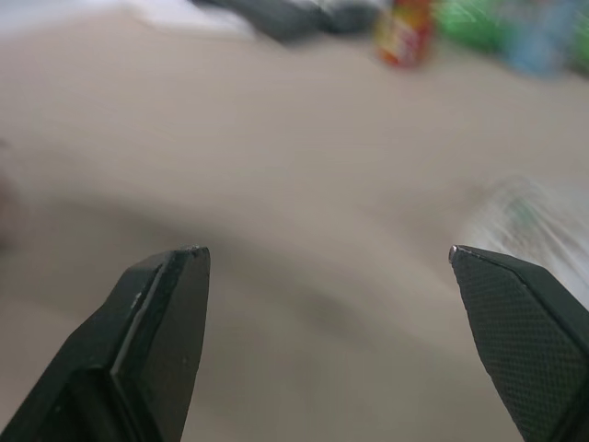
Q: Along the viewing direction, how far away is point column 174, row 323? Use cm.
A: 6.8
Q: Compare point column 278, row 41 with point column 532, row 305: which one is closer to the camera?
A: point column 532, row 305
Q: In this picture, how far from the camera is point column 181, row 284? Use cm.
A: 7.3
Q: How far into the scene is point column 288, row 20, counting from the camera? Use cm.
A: 43.4
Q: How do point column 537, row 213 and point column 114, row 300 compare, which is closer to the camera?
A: point column 114, row 300
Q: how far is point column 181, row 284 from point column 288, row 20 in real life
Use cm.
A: 44.2
